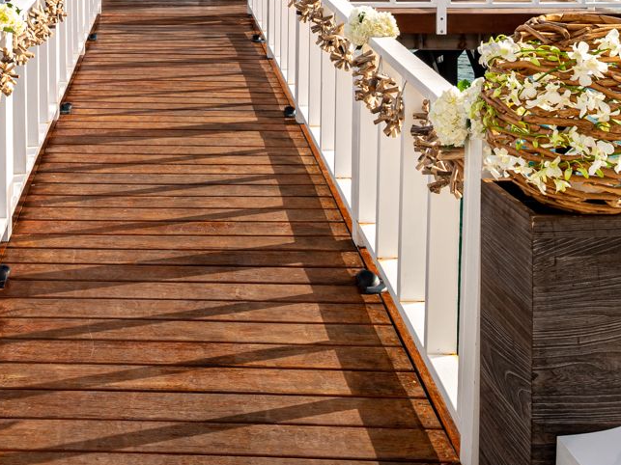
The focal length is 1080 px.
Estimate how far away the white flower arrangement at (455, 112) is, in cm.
324.0
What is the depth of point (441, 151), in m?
3.40
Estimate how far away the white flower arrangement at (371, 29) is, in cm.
474.2
